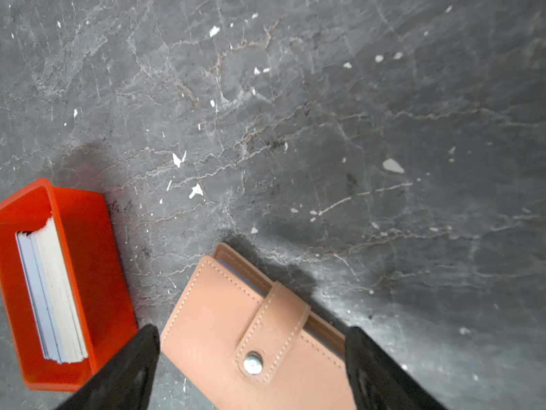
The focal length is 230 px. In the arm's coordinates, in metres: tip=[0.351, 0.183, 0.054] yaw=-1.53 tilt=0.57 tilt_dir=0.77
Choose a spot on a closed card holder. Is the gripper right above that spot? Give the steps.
Closed card holder: at (216, 319)
Where the gripper would land: (267, 312)
Gap right in the picture ≈ -0.030 m
Gap up in the picture ≈ -0.009 m
Picture right, in the arm's axes = (cos(yaw), sin(yaw)) = (cos(-1.53), sin(-1.53)) = (0.041, -0.999)
Picture up, in the arm's axes = (-sin(yaw), cos(yaw)) = (0.999, 0.041)
Move = gap right * picture right + gap up * picture up = -0.030 * (0.041, -0.999) + (-0.009) * (0.999, 0.041) = (-0.010, 0.030) m
Goal = tip + move = (0.351, 0.183) + (-0.010, 0.030) = (0.341, 0.213) m
Length of the move = sqrt((-0.010)^2 + 0.030^2) = 0.032 m
Lined up (within 0.02 m)? 0.032 >= 0.02, so no
